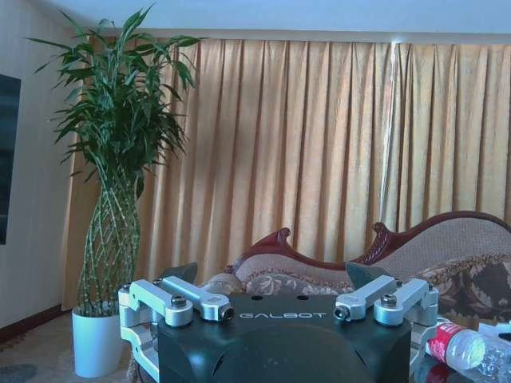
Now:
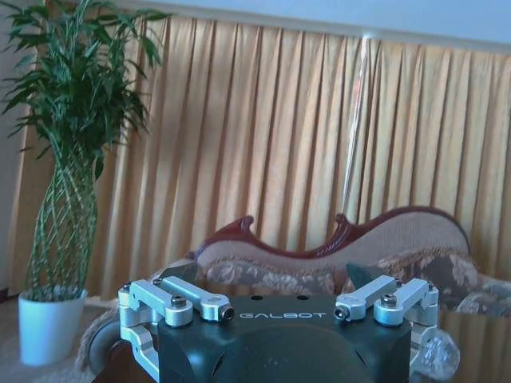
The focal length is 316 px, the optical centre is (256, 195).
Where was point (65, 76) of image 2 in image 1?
[108, 104]
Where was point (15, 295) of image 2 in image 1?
[69, 310]
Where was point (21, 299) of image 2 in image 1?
[74, 314]
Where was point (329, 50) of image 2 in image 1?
[357, 58]
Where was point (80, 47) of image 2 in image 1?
[120, 76]
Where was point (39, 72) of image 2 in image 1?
[86, 102]
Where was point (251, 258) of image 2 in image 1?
[290, 271]
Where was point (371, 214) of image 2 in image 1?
[412, 221]
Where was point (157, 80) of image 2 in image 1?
[191, 101]
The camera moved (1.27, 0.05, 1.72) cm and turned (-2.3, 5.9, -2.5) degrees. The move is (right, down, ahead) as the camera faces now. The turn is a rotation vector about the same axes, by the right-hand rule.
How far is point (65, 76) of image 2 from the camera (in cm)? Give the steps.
Match in image 1: (108, 104)
Lens distortion: small
Corrected for the turn = (108, 104) rotated by (2.3, -5.9, 2.5) degrees = (69, 77)
Shift in x = 69 - 65 = 4 px, too small to triangulate
Depth by eye: about 163.4 cm
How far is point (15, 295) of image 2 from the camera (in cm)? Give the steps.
Match in image 1: (69, 310)
Lens distortion: small
Corrected for the turn = (69, 310) rotated by (2.3, -5.9, 2.5) degrees = (20, 294)
Shift in x = 20 - 15 = 5 px, too small to triangulate
Depth by eye: about 238.4 cm
